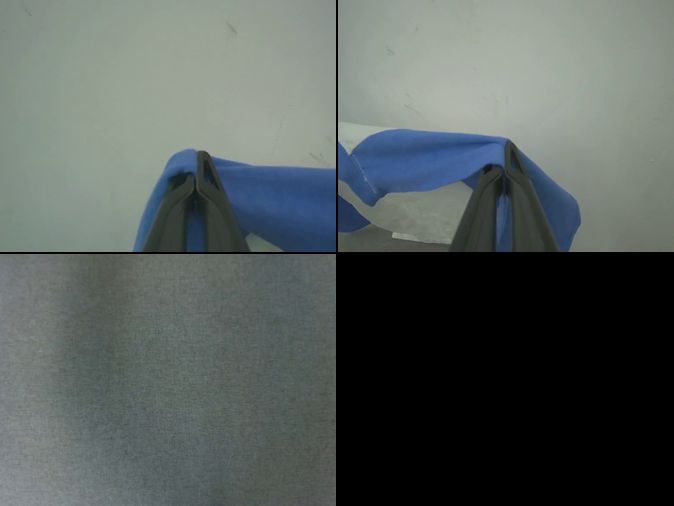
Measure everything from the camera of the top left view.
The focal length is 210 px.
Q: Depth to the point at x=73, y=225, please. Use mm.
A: 300 millimeters.
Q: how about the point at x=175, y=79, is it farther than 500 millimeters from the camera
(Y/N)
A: N.
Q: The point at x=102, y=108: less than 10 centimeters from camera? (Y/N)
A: N.
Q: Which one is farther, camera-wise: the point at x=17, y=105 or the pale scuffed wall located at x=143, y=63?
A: The point at x=17, y=105.
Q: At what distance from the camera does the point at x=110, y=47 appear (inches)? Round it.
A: 9 inches.
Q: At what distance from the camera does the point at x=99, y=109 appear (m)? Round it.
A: 0.25 meters.
